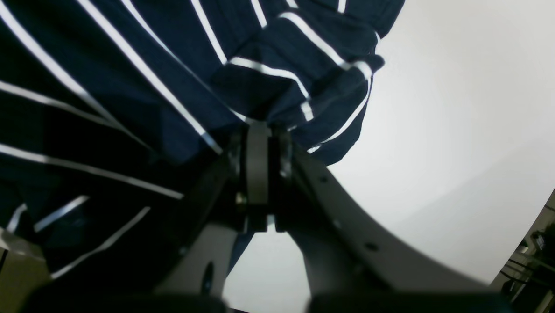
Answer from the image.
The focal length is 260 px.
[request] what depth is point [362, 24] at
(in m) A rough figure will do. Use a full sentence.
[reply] Point [362, 24] has a depth from the camera of 0.15 metres.
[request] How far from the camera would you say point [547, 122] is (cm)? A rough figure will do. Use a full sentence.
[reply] Point [547, 122] sits 26 centimetres from the camera.
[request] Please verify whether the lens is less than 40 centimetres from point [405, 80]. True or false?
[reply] True.
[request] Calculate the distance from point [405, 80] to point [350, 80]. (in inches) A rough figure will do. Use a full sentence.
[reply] Going straight from point [405, 80] to point [350, 80] covers 2 inches.
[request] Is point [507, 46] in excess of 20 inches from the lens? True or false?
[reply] False.
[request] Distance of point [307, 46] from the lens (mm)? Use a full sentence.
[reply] The camera is separated from point [307, 46] by 137 millimetres.
